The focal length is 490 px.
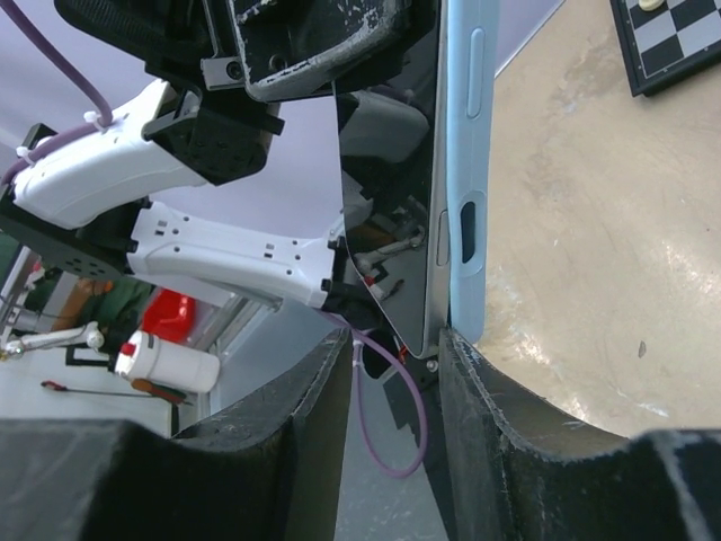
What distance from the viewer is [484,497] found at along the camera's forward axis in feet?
0.270

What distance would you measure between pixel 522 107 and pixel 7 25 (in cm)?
66.4

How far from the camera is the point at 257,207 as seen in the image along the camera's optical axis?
2.634 feet

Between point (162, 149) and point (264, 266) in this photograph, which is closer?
point (162, 149)

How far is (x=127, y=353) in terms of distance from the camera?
900mm

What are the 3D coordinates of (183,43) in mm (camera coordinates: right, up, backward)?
(-88, 114, -252)

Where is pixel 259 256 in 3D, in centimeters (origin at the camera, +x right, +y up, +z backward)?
(-9.9, 1.4, -49.7)

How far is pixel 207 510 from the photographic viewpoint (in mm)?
48

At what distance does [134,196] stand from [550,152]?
43.2 cm

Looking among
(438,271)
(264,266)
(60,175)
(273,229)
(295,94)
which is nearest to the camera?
(438,271)

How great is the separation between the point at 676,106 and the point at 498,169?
0.207 metres

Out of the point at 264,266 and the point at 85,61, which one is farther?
the point at 85,61

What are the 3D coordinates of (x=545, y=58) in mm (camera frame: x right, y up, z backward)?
(239, 274, -614)

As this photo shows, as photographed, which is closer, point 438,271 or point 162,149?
point 438,271

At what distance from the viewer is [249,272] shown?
0.496 meters

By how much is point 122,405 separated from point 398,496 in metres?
2.907

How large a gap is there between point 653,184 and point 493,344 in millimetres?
221

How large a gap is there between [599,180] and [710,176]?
0.103 meters

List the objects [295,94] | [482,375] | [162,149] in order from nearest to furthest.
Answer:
[482,375] → [295,94] → [162,149]

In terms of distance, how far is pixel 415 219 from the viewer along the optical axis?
0.132 meters

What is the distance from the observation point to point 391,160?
136mm

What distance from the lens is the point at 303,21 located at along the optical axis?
0.485ft

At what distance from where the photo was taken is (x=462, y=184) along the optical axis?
0.367ft
